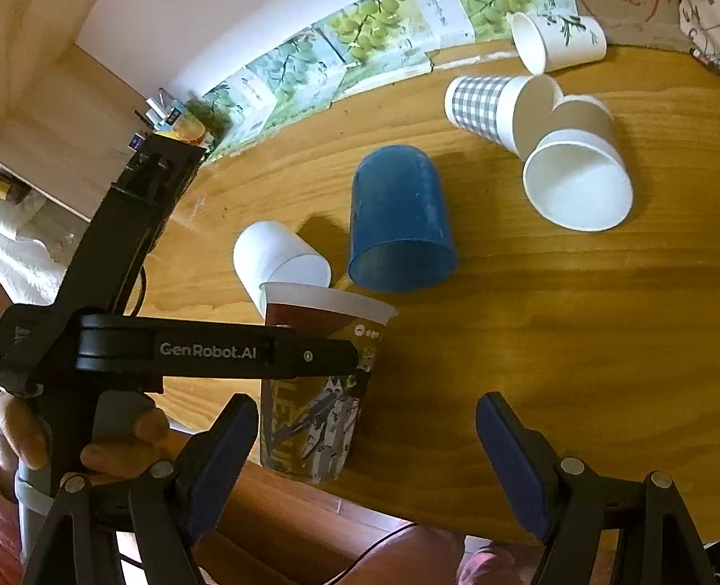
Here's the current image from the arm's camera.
front-most of the white cup at pixel column 275, row 254, the blue cup at pixel column 399, row 221	the blue cup
the spot at pixel column 109, row 348 range from camera	8.6 centimetres
depth reading for the spot at pixel column 420, row 90	34.3 centimetres
shallower of the spot at pixel column 593, row 148 and the spot at pixel column 129, row 355	the spot at pixel column 129, row 355
the spot at pixel column 358, row 121 observed depth	37.4 centimetres
